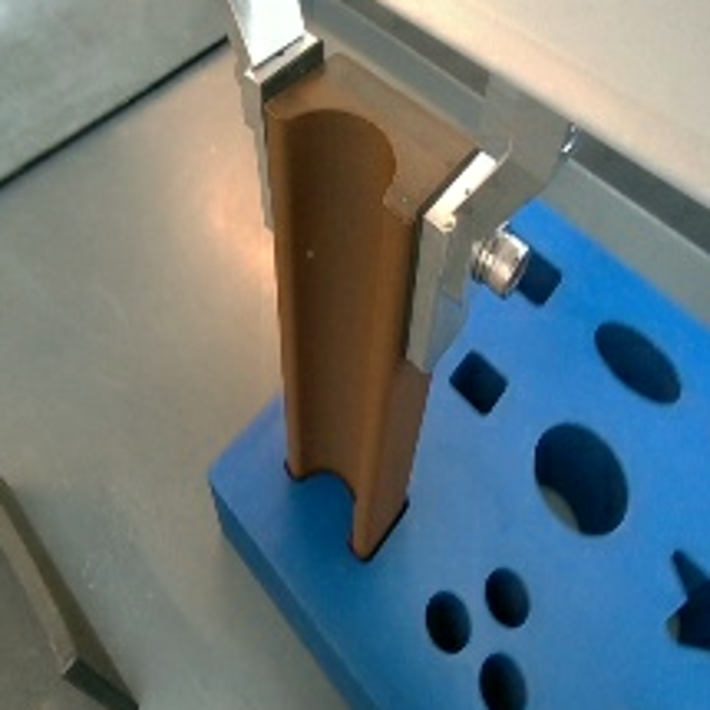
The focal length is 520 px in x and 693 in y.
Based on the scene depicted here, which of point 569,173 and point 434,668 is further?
point 569,173

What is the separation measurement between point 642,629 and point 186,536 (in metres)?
0.210

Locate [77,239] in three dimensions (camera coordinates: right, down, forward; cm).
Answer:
(-19.2, -6.0, 34.8)

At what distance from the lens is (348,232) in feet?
0.452

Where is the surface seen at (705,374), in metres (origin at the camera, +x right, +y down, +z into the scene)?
(0.179, 0.008, 0.270)

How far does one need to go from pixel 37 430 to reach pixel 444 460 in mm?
226

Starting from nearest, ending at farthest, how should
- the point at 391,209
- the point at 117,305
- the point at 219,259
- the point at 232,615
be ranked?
the point at 391,209
the point at 232,615
the point at 117,305
the point at 219,259

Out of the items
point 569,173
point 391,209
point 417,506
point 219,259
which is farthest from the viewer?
point 569,173

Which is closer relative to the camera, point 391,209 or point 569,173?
point 391,209

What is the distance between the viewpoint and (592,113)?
75 millimetres

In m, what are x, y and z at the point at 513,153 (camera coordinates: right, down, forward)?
(0.030, -0.028, 0.098)

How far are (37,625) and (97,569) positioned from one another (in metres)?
0.031

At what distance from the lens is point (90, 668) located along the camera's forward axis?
0.590 feet

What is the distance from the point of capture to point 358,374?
0.544 feet

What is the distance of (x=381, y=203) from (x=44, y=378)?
0.260m

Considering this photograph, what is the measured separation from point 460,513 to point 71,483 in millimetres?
205

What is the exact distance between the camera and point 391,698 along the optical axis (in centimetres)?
19.0

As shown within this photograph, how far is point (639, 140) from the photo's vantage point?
0.072 metres

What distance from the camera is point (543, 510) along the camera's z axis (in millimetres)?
229

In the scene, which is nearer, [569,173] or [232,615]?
[232,615]

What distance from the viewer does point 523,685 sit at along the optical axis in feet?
0.650

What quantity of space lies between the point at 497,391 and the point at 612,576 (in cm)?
8.3

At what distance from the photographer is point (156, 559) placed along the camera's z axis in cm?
25.6
